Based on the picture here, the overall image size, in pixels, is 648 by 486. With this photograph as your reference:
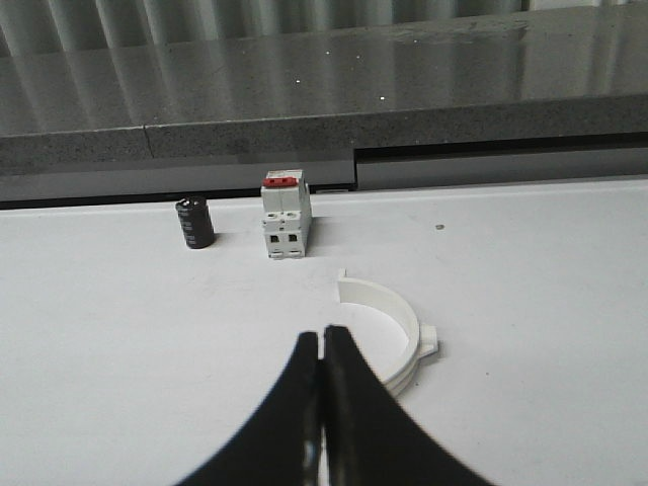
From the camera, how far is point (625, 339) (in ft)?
1.126

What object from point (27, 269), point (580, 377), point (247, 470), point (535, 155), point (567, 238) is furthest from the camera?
point (535, 155)

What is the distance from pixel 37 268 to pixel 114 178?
15.1cm

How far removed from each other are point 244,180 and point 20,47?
2.777 feet

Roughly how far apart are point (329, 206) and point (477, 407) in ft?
0.979

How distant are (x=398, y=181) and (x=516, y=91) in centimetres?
15.5

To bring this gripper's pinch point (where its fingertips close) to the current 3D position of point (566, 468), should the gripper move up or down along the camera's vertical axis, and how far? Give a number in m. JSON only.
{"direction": "down", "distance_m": 0.094}

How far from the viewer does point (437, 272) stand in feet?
1.415

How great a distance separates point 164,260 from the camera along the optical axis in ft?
1.615

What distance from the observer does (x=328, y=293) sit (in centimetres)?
42.2

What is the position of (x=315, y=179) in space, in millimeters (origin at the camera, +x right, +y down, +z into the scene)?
(-6, -61, 586)

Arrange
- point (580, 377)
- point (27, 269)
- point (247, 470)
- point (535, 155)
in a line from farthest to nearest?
point (535, 155) → point (27, 269) → point (580, 377) → point (247, 470)

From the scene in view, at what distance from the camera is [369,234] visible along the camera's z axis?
19.60 inches

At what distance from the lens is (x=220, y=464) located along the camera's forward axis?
0.215ft

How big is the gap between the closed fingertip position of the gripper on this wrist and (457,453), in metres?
0.202

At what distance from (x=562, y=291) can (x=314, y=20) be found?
2.739 ft

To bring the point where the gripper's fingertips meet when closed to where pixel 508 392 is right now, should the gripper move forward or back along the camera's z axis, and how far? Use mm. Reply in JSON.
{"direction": "forward", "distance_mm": 197}

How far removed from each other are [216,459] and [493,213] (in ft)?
1.583

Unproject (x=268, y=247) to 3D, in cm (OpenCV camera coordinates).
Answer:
(-4.9, 1.5, 47.0)

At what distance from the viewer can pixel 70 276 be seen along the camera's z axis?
0.483m

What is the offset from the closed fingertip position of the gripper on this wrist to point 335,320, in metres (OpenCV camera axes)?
(0.009, 0.038, 0.273)

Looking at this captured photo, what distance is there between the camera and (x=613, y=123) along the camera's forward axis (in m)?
0.501

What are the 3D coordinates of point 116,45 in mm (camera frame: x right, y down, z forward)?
(-443, -405, 1093)

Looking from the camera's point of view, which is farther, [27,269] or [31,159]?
[31,159]

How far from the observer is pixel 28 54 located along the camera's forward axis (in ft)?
3.682

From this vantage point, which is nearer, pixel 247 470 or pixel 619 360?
pixel 247 470

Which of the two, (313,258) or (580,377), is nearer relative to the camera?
(580,377)
